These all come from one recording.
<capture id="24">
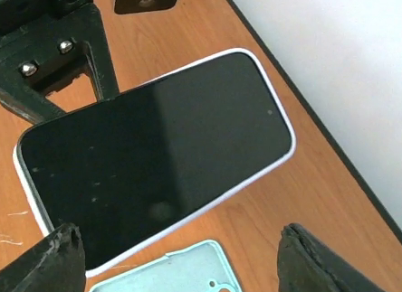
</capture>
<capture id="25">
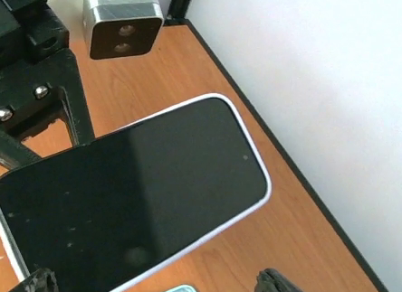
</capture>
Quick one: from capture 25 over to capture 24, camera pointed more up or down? down
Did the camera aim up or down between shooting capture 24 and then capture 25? up
